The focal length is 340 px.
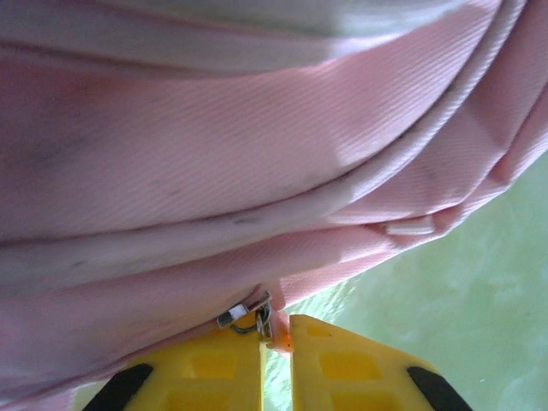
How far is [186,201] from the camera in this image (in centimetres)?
5.6

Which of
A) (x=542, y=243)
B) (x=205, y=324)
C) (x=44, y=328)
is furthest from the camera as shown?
(x=542, y=243)

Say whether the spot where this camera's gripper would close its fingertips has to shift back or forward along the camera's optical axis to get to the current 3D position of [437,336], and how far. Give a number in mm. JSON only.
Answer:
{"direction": "forward", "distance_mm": 38}

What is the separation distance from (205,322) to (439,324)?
0.102m

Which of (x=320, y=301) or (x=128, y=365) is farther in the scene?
(x=320, y=301)

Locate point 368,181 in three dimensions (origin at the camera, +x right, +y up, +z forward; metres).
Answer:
(0.020, 0.005, 0.072)

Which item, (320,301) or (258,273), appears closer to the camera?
(258,273)

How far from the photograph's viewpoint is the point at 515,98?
85 millimetres

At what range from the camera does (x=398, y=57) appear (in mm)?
66

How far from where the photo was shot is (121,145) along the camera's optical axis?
50mm

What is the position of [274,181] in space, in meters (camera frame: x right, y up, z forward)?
(0.000, 0.004, 0.061)

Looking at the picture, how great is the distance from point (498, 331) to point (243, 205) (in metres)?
0.139

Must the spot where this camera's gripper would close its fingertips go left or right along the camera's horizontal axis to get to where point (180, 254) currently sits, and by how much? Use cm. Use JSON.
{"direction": "left", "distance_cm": 1.7}

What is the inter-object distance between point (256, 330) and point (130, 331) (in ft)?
0.092

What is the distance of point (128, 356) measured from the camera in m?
0.069

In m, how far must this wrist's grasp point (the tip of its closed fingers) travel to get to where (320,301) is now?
0.029

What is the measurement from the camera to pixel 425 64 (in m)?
0.067

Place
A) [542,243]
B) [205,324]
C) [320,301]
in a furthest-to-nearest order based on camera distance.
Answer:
[542,243] → [320,301] → [205,324]

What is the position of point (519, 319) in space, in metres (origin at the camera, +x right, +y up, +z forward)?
(0.105, -0.049, 0.143)

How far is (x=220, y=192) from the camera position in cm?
5.7

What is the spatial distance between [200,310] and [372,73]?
59mm

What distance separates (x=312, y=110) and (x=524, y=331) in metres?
0.149

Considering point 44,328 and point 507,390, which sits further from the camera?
point 507,390

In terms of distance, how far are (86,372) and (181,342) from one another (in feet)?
0.063

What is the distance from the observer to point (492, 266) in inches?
5.43

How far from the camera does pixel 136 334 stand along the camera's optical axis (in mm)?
66

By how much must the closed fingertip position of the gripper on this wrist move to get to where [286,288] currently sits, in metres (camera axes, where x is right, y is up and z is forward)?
(0.002, 0.008, -0.008)
